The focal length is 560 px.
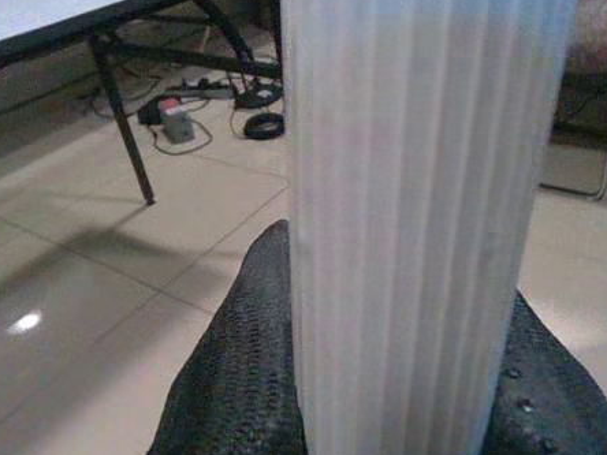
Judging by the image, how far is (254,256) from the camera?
0.277 ft

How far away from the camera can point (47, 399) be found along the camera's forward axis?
3.375 ft

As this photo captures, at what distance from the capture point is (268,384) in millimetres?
61

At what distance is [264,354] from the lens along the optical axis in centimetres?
6.3

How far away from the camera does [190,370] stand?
7.2cm

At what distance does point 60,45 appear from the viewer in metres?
0.64

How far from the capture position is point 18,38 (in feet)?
1.97
